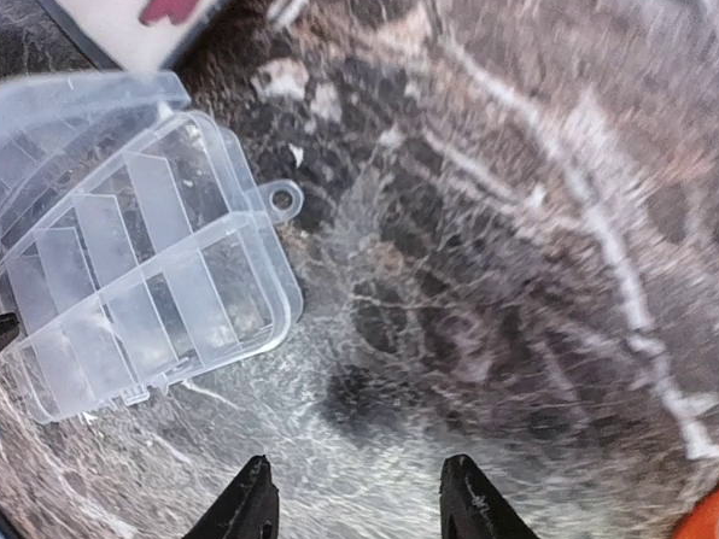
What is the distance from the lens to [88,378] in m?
0.134

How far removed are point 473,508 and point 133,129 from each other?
13.9 centimetres

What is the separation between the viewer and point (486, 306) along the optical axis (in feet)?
0.334

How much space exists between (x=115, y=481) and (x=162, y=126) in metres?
0.147

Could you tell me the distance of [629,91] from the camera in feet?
0.282

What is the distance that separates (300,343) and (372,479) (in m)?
0.048

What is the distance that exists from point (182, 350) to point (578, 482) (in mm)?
130

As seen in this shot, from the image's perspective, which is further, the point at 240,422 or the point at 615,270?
the point at 240,422

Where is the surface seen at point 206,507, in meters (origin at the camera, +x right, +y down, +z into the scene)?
(-0.058, 0.090, 0.132)

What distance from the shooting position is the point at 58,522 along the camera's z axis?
0.535 ft

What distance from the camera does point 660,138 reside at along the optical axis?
3.38 inches

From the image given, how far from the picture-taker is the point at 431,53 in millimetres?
96

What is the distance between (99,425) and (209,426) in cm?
5.9

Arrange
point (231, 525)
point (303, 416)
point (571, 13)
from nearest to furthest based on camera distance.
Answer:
point (231, 525)
point (571, 13)
point (303, 416)

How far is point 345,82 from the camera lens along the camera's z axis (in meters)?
0.101

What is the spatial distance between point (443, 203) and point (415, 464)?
0.075m

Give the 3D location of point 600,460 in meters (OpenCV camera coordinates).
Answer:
(0.072, 0.057, 0.100)

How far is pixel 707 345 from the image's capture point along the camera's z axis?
89mm

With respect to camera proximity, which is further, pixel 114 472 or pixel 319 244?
pixel 114 472

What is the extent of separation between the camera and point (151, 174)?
114mm

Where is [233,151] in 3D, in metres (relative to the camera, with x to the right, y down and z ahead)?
(-0.036, -0.033, 0.110)

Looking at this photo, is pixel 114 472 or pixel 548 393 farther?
pixel 114 472

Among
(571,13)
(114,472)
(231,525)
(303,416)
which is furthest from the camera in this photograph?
(114,472)
